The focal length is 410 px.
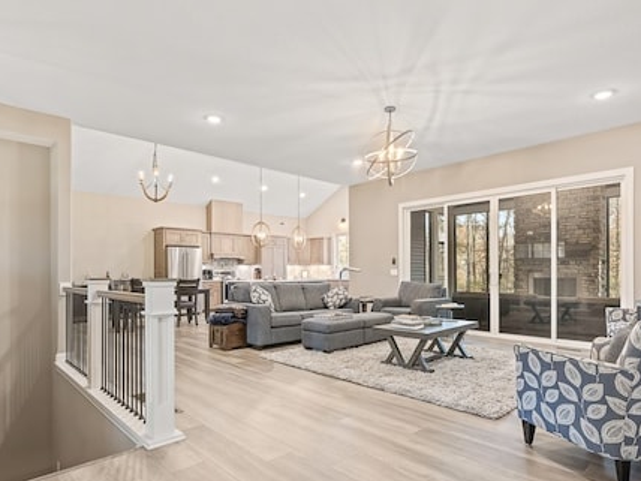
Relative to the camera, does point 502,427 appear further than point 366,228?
No

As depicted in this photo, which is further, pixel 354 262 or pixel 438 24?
pixel 354 262

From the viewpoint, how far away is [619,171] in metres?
5.14

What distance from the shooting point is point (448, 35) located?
3.19m

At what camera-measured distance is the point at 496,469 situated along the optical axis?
2215mm

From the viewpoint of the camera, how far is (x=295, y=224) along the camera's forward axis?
13.1 meters

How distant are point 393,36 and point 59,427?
5.20m

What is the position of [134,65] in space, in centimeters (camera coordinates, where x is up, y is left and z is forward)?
(148, 159, 366)

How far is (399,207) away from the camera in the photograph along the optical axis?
7626 mm

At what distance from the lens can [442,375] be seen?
409 cm

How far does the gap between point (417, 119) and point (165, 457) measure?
4236 millimetres

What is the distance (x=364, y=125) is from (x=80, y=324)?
13.0 ft

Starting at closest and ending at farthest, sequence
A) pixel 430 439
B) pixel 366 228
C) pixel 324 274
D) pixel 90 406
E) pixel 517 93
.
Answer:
pixel 430 439 < pixel 90 406 < pixel 517 93 < pixel 366 228 < pixel 324 274

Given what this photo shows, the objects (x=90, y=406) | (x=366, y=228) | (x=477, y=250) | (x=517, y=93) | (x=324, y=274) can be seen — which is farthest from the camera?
(x=324, y=274)

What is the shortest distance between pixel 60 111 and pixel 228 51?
8.04ft

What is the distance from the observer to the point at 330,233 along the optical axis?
41.9 feet

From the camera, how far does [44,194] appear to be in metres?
4.91

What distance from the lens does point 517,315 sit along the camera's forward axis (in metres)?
6.10

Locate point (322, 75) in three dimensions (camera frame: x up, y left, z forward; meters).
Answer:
(1.47, -0.02, 3.86)

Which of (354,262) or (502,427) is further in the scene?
(354,262)

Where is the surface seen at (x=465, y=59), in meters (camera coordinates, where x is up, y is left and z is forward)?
(1.49, -1.20, 3.54)

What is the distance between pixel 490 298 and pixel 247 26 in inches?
205

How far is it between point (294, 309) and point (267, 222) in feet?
20.5
